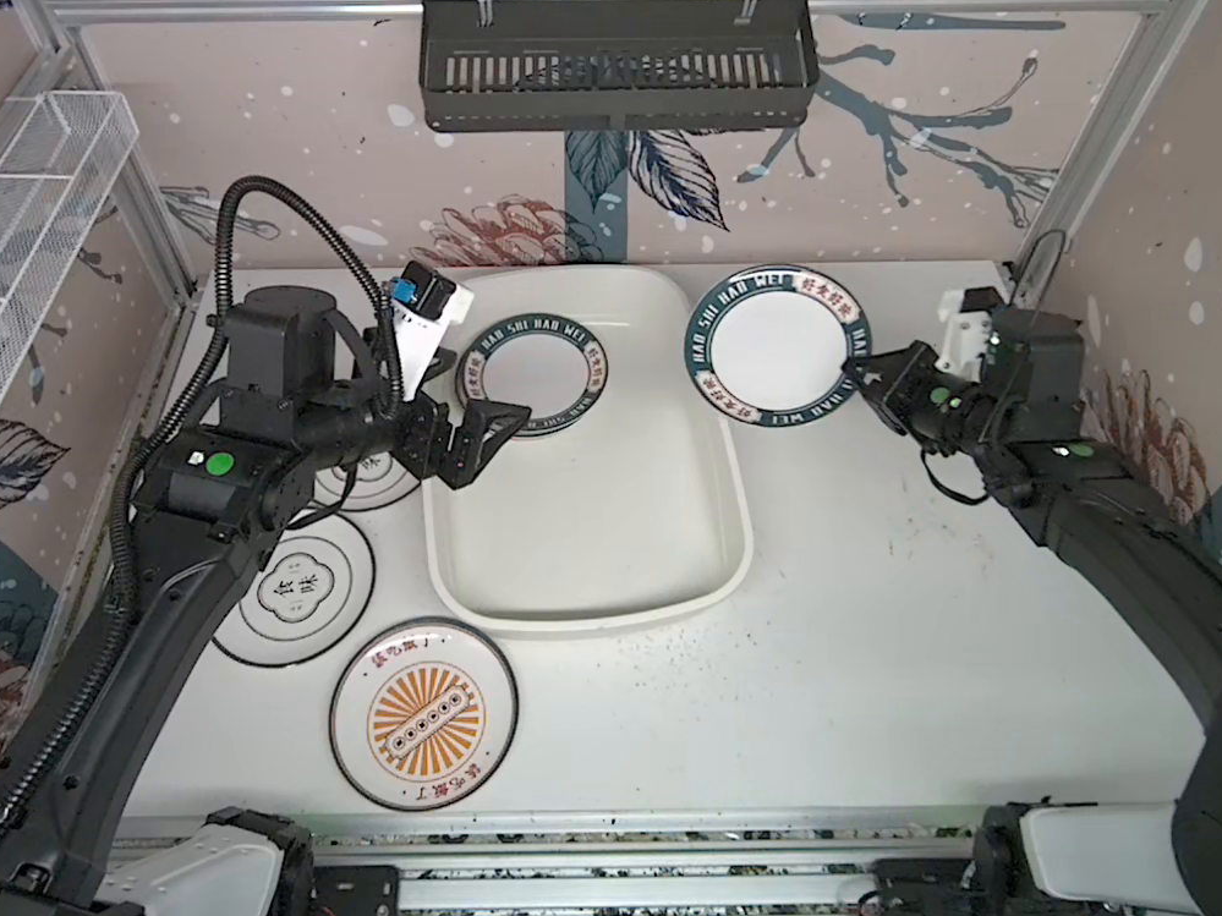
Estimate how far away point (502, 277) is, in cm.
111.5
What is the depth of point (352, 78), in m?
1.064
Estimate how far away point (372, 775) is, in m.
0.823
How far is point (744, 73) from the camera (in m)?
0.945
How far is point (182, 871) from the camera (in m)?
0.547
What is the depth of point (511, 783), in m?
0.822
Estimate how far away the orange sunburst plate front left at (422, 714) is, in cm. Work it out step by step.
Opposite edges: (325, 714), (519, 714)
Real span ~ 18.5 cm
Span in pixels = 519 - 325 = 194 px
Focal length ~ 890 px
Depth = focal length * real span / span in pixels = 890 * 18.5 / 194 = 84.9 cm
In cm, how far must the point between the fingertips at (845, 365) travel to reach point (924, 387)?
11.1
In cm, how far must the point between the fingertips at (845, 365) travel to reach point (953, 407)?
14.4
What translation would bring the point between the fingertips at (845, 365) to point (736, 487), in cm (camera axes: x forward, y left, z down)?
5.6, 9.4, 12.7
